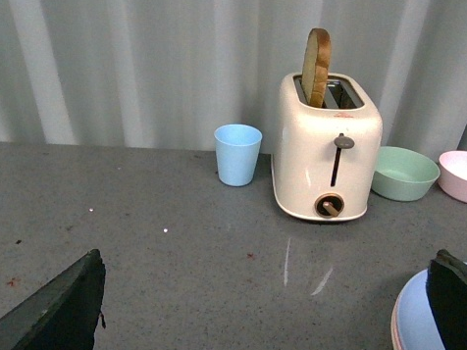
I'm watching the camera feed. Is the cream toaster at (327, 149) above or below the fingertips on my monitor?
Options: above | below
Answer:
above
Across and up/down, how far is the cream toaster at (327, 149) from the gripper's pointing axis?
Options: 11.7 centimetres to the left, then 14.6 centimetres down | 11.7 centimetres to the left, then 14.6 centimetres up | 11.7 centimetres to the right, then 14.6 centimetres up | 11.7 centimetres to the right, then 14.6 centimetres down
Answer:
11.7 centimetres to the right, then 14.6 centimetres down
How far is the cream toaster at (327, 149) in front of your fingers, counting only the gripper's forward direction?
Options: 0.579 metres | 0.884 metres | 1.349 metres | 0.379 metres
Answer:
0.379 metres
